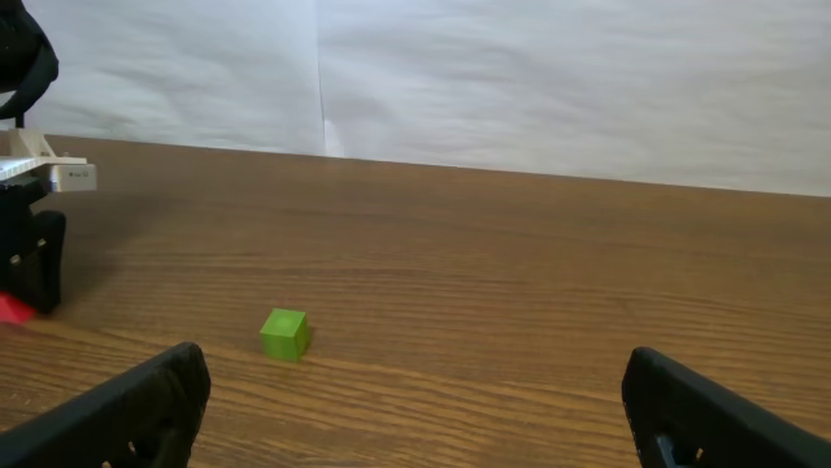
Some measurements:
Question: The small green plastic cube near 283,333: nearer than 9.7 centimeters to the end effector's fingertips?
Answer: no

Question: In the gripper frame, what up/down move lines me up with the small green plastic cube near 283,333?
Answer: down by 13.0 centimeters

